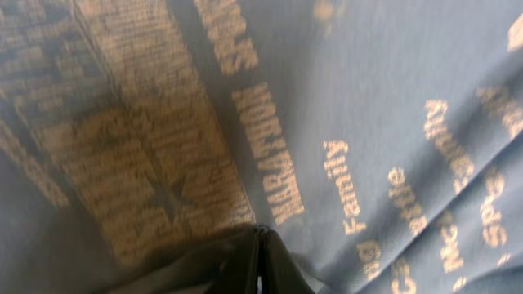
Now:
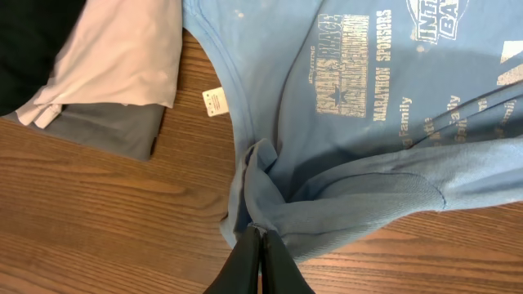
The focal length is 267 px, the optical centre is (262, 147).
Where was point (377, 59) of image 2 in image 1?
[226, 68]
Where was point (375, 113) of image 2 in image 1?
[275, 206]
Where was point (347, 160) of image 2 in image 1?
out of view
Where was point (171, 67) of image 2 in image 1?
out of view
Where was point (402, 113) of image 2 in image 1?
[336, 179]
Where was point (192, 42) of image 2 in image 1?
out of view
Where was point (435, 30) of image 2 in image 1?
out of view
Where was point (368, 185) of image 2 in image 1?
out of view
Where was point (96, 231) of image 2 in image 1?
out of view
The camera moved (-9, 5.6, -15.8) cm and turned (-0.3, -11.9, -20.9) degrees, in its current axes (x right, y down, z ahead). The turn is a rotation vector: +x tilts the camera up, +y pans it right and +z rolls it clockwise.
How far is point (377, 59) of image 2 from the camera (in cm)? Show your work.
Match in image 1: (226, 68)
Lens distortion: small
Without the rotation = (226, 68) rotated by (0.3, 11.9, 20.9) degrees = (311, 68)
Disparity in x = 311 - 377 = -66 px
Pixels from centre = 311 - 262 = 49 px
Depth = (focal length × move right - pixels from centre × move ahead) / disparity = (267 × (-9) - 49 × (-15.8)) / (-66) = (-2403 - (-774.2)) / (-66) = -1628.8 / (-66) = 24.7 cm
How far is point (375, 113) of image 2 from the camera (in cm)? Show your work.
Match in image 1: (275, 206)
Lens distortion: small
Without the rotation = (275, 206) rotated by (0.3, 11.9, 20.9) degrees = (308, 217)
Disparity in y = 217 - 113 = 104 px
Pixels from centre = 217 - 147 = 70 px
Depth = (focal length × move down - pixels from centre × move ahead) / disparity = (267 × 5.6 - 70 × (-15.8)) / 104 = (1495.2 - (-1106)) / 104 = 2601.2 / 104 = 25.0 cm
